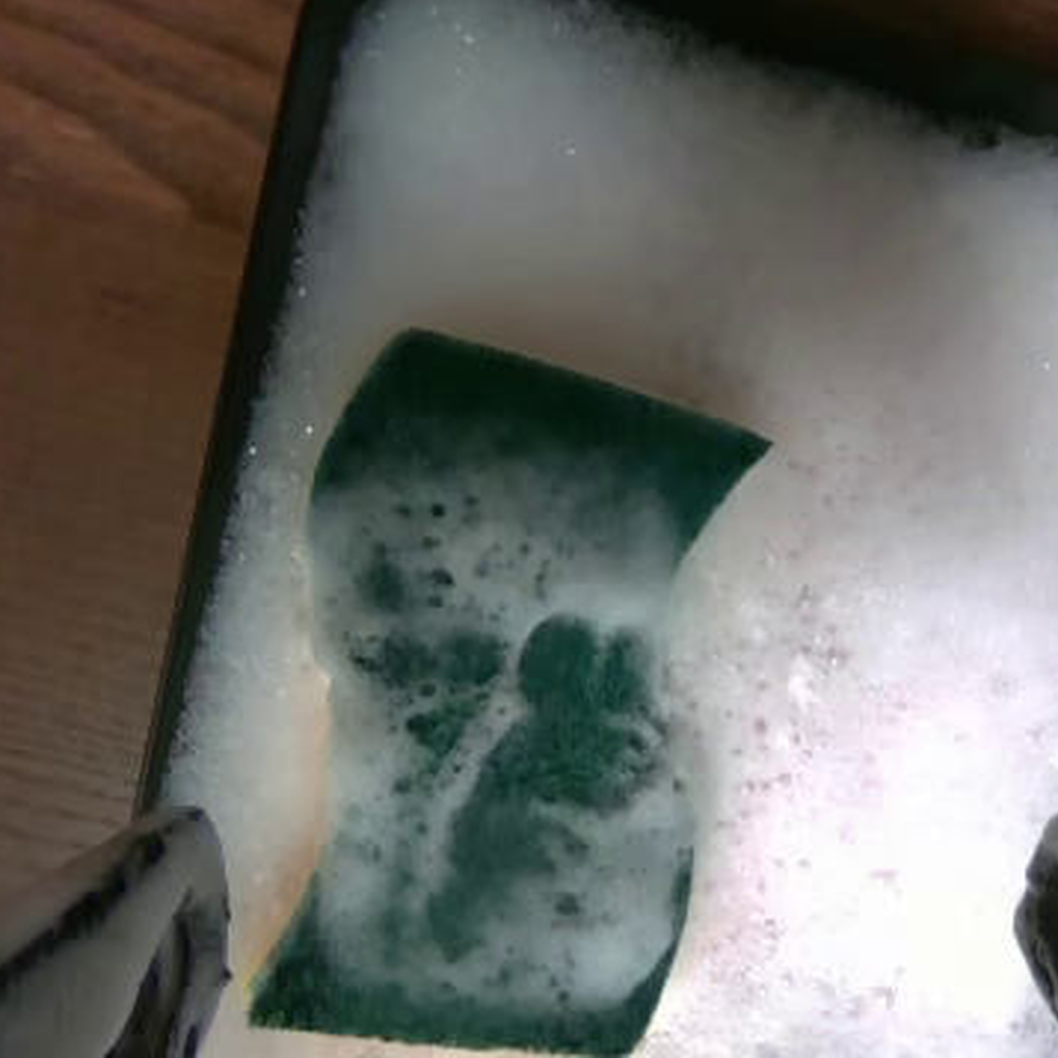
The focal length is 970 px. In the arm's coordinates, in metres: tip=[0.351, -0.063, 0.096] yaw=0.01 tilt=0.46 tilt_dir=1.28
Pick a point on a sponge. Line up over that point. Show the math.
Sponge: pixel (508, 736)
Where the gripper would land: (566, 717)
Error right in the image ≈ -0.009 m
Error up in the image ≈ -0.002 m
Image right, in the arm's axes = (cos(yaw), sin(yaw)) = (cos(0.01), sin(0.01)) = (1.000, 0.010)
Image up, in the arm's axes = (-sin(yaw), cos(yaw)) = (-0.010, 1.000)
Move = error right × image right + error up × image up = -0.009 × (1.000, 0.010) + (-0.002) × (-0.010, 1.000) = (-0.009, -0.002) m
Goal = tip + move = (0.351, -0.063) + (-0.009, -0.002) = (0.342, -0.065) m
Distance to move = √((-0.009)² + (-0.002)²) = 0.009 m
Lined up to begin with (within 0.02 m)? 0.009 < 0.02, so yes
